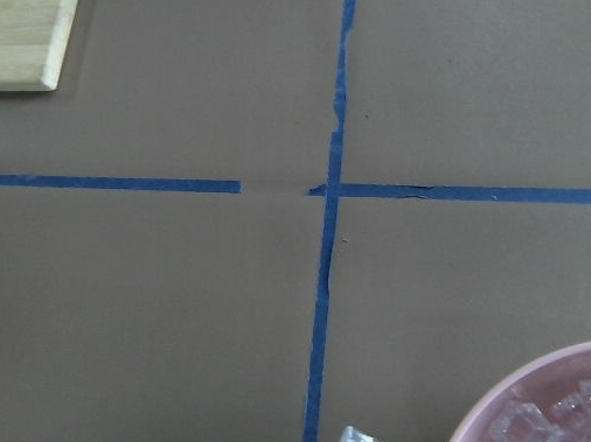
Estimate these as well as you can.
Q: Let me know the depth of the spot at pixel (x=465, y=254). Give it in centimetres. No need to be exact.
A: 36 centimetres.
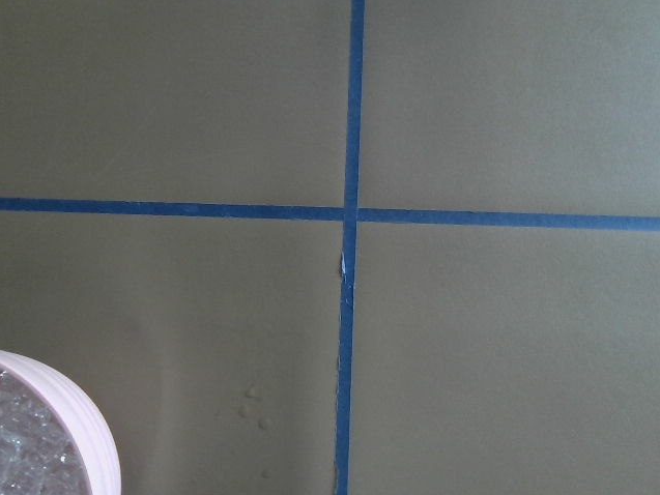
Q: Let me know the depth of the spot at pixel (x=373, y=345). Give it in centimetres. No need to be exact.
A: 35 centimetres.
